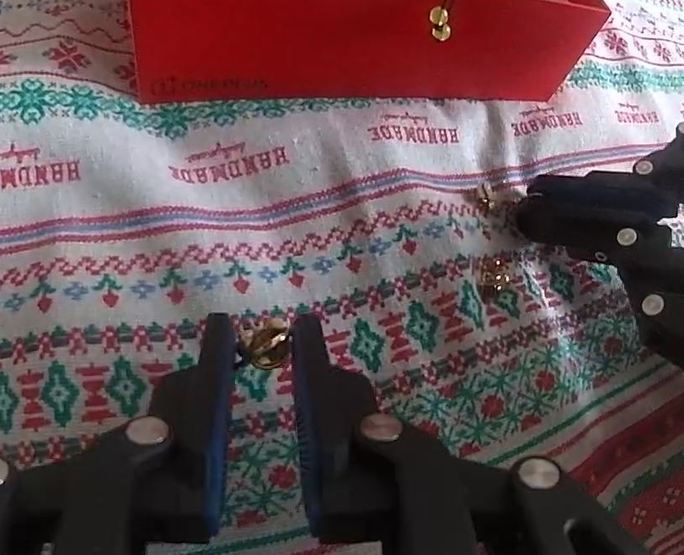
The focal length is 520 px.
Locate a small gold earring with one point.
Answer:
(264,343)

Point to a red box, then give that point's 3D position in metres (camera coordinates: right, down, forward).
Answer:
[350,42], at (0.005, -0.077, 0.159)

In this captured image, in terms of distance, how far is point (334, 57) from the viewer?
0.540ft

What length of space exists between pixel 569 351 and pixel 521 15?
0.120 m

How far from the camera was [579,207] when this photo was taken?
0.562 ft

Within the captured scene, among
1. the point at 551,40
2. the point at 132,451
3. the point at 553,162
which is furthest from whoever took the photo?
the point at 553,162

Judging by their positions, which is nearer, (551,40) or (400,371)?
(400,371)

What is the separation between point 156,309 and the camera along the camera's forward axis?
13.9 cm

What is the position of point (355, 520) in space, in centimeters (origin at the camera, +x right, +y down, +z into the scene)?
(0.3, 3.7, 7.4)

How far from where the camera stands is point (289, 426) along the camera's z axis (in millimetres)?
138

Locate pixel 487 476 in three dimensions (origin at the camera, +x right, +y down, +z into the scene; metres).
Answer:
(0.023, 0.031, 0.075)

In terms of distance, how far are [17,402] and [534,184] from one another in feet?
0.623

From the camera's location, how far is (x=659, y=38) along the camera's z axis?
27.6 centimetres

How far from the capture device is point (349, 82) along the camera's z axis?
7.02 inches

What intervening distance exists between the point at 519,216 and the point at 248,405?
0.385ft

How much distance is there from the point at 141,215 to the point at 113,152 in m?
0.022

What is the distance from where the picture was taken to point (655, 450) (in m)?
0.157

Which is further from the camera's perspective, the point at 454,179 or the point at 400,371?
the point at 454,179

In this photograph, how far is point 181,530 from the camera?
67 mm
